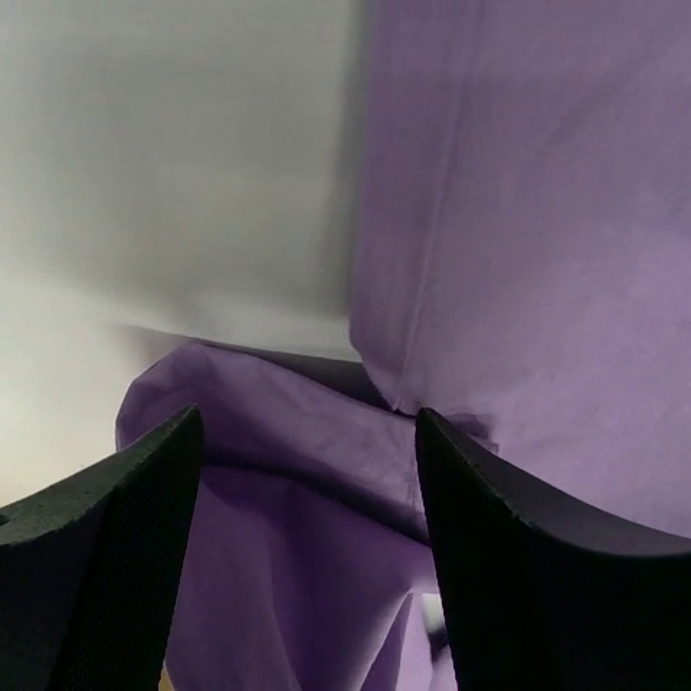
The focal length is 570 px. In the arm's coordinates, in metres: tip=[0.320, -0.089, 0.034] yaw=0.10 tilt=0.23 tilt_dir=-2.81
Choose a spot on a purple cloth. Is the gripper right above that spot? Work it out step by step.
Purple cloth: pixel (566, 267)
Going straight down, the gripper lands at: (322, 356)
Error right in the picture ≈ 0.052 m
Error up in the picture ≈ 0.047 m
Picture right, in the arm's axes = (cos(yaw), sin(yaw)) = (cos(0.10), sin(0.10)) = (0.995, 0.100)
Picture up, in the arm's axes = (-sin(yaw), cos(yaw)) = (-0.100, 0.995)
Move = error right × picture right + error up × picture up = 0.052 × (0.995, 0.100) + 0.047 × (-0.100, 0.995) = (0.047, 0.052) m
New position = tip + move = (0.320, -0.089) + (0.047, 0.052) = (0.367, -0.037) m
Length of the move = √(0.047² + 0.052²) = 0.070 m
Lined up (within 0.02 m)? 0.070 ≥ 0.02, so no
